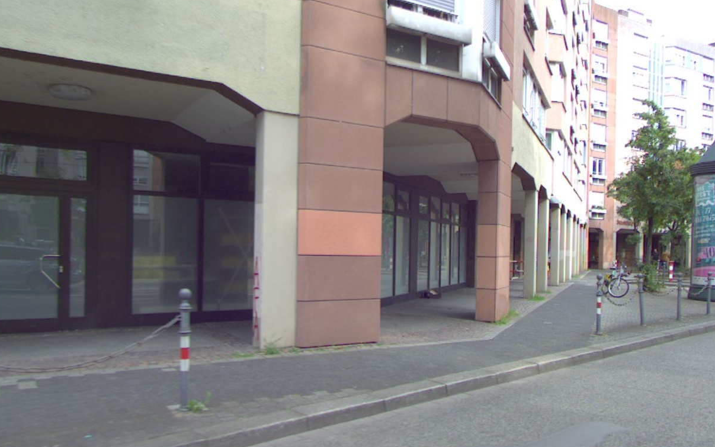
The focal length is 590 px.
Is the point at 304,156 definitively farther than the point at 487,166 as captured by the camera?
No

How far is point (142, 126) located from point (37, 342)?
3.73 metres

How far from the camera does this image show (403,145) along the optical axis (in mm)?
11938

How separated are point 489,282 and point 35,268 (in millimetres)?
8066

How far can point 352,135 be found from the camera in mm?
8468

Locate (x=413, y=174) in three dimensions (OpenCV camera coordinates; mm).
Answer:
(1456, -1222, 15590)

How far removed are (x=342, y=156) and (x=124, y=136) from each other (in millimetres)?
3750

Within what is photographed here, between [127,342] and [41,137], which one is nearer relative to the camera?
[127,342]

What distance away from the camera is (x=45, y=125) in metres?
8.83

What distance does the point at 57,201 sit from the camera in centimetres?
895

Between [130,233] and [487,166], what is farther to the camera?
[487,166]

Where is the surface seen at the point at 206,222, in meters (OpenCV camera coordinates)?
(-2.66, -0.01, 10.24)

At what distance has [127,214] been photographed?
9432 mm

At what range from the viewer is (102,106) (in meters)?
9.09

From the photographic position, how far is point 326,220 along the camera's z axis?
324 inches

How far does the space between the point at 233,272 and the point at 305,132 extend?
349 centimetres

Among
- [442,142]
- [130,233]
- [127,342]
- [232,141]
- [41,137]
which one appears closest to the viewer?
[127,342]

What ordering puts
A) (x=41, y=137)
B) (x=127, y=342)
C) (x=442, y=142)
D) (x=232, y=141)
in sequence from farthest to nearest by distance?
(x=442, y=142)
(x=232, y=141)
(x=41, y=137)
(x=127, y=342)

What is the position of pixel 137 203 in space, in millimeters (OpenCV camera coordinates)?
(-3640, -326, 9578)

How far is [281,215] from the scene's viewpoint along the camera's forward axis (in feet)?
26.2

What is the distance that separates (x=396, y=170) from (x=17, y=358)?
364 inches

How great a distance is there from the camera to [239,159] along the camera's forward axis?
10527 millimetres

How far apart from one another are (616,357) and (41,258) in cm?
876
